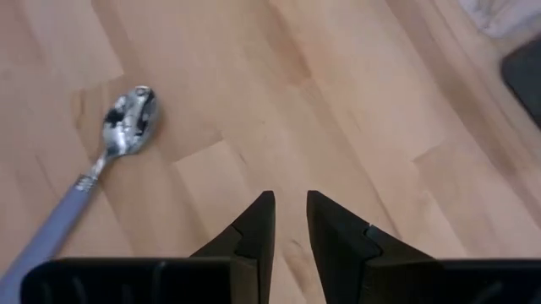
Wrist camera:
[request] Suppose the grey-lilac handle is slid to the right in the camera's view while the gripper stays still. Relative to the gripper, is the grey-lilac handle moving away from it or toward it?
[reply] toward it
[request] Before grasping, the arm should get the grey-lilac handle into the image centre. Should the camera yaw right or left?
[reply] left
